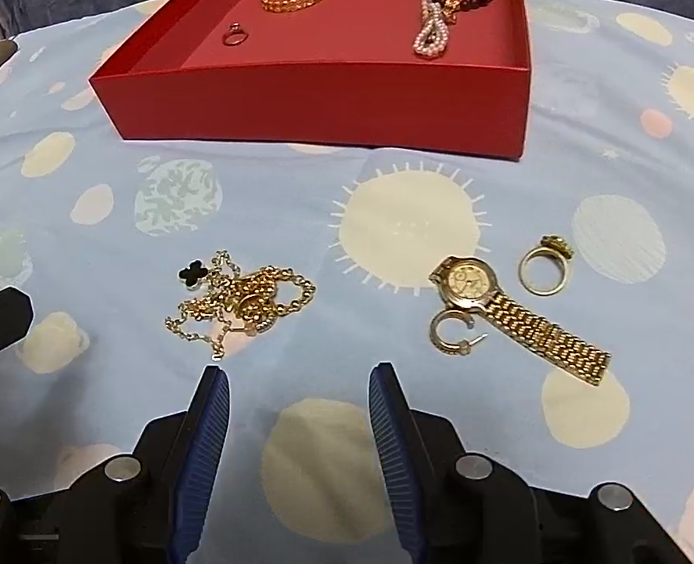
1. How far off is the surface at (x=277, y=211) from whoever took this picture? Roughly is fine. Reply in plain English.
The depth of the surface at (x=277, y=211) is 22 centimetres.
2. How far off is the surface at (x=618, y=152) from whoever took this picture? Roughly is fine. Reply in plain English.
The depth of the surface at (x=618, y=152) is 21 centimetres.
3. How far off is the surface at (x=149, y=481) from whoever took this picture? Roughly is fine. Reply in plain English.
The depth of the surface at (x=149, y=481) is 7 centimetres.
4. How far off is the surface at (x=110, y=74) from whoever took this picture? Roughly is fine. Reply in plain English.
The depth of the surface at (x=110, y=74) is 25 centimetres.
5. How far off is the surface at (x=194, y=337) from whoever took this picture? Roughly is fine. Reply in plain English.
The depth of the surface at (x=194, y=337) is 19 centimetres.
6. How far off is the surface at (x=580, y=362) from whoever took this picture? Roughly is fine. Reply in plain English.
The depth of the surface at (x=580, y=362) is 16 centimetres.
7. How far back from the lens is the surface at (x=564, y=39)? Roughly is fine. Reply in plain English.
The estimated depth of the surface at (x=564, y=39) from the camera is 27 centimetres.
